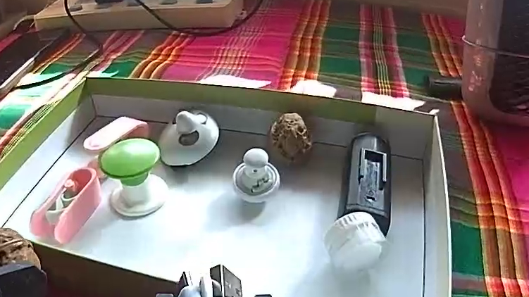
What's the 3D distance the smaller walnut located at (291, 142) to the white round gadget located at (353, 240) (inches)? Use a full sentence.
Between the smaller walnut located at (291, 142) and the white round gadget located at (353, 240), the distance is 3.0 inches.
Determine the physical width of the white round gadget located at (353, 240). (in inches) Use a full sentence.
Edge to edge, the white round gadget located at (353, 240) spans 1.0 inches.
Looking at this photo, is the smaller walnut located at (291, 142) or the white round gadget located at (353, 240) farther from where the picture was taken? Use a full sentence.
For the smaller walnut located at (291, 142) versus the white round gadget located at (353, 240), the deeper object is the smaller walnut.
